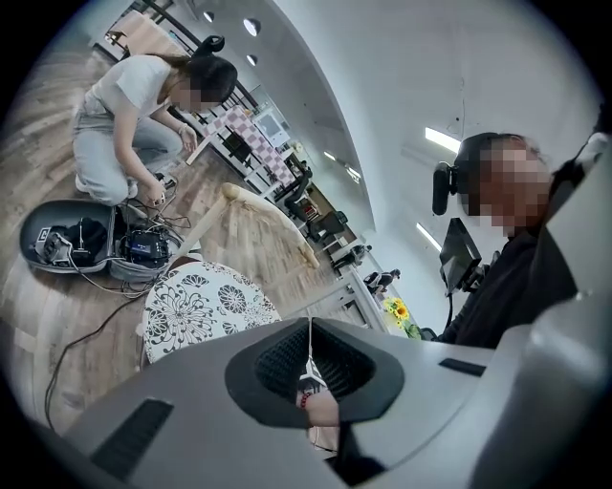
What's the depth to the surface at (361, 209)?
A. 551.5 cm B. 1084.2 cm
A
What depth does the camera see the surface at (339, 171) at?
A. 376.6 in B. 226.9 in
B
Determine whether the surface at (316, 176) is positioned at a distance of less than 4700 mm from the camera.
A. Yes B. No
B
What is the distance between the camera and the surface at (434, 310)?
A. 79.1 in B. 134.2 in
B
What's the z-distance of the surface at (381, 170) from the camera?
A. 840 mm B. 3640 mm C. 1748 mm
B
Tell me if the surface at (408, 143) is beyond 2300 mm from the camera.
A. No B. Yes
B
